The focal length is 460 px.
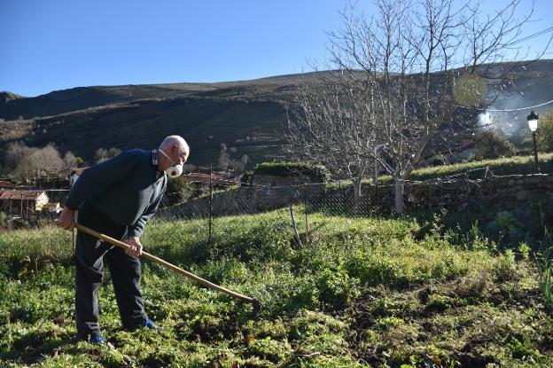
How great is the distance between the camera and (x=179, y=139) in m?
4.01

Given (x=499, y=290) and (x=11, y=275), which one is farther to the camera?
(x=11, y=275)

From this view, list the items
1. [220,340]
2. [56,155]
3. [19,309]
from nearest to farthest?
[220,340]
[19,309]
[56,155]

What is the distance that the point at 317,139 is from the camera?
13.3m

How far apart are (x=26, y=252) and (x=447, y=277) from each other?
22.4 feet

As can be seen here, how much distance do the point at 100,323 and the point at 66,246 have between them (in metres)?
4.27

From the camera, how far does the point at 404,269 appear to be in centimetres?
529

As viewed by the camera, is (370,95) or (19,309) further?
(370,95)

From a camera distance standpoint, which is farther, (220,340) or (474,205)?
(474,205)

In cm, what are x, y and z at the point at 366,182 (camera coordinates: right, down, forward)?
(322, -6, 1639)

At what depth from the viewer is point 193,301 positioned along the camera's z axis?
477 cm

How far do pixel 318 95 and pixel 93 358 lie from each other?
11.4m

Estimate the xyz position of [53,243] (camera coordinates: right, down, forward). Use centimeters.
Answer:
(-394, 105, 809)

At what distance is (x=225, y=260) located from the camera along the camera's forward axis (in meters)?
7.12

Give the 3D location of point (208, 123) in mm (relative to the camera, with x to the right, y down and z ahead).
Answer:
(-8753, -7780, 59094)

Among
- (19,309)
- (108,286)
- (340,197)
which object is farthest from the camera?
(340,197)

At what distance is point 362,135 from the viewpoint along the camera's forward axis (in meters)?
12.2

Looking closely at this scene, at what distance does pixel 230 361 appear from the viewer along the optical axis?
3338mm

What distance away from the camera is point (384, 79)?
36.1 feet

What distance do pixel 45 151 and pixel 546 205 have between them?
49.5m

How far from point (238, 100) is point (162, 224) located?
5779 cm

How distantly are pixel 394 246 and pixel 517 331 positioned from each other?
10.8ft

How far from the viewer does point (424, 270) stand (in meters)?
5.30
